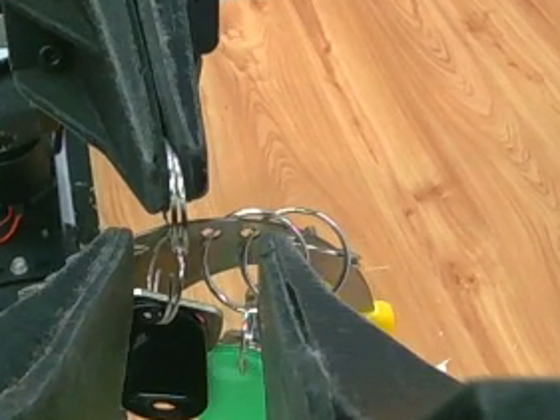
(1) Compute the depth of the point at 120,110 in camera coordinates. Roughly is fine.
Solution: 156 mm
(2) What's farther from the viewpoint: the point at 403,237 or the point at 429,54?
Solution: The point at 429,54
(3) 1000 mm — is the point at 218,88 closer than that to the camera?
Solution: Yes
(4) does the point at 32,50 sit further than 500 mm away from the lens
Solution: No
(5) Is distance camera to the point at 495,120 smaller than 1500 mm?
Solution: Yes
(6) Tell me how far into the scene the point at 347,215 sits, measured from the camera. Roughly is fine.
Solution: 663 mm
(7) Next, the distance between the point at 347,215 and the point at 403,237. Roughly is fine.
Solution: 49 mm
